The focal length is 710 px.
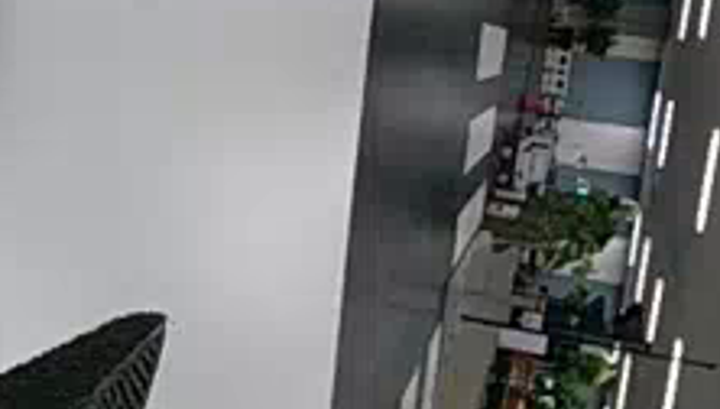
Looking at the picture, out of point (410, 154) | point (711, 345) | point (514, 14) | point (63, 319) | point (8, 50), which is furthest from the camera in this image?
point (514, 14)

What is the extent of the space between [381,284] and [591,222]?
5.580 metres

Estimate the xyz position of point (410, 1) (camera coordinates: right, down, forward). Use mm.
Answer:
(305, -1212, 4107)

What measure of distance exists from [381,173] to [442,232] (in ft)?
7.324

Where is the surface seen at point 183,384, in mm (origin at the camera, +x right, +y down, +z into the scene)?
(-95, 98, 410)

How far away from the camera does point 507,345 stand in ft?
39.317

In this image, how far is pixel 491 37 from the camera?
6.838 m

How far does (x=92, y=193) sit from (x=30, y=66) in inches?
2.51

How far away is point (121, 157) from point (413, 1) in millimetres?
4047

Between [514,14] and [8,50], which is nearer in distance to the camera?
[8,50]

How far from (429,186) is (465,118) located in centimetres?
131.6

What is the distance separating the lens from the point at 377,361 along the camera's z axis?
15.307 ft

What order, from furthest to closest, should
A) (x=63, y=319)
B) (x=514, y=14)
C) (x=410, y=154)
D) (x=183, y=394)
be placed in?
(x=514, y=14)
(x=410, y=154)
(x=183, y=394)
(x=63, y=319)

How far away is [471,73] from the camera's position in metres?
6.309

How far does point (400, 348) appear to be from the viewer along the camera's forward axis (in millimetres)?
5294

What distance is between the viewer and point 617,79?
453.75 inches

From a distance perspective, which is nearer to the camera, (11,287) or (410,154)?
(11,287)

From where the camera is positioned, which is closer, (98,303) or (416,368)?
(98,303)

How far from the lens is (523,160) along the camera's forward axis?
9.559 meters

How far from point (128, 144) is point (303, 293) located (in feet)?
0.855

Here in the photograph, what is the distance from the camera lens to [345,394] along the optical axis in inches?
160.66

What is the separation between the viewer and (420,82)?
4.665 m

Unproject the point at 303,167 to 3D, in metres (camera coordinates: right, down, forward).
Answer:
(-0.039, -0.027, 0.510)
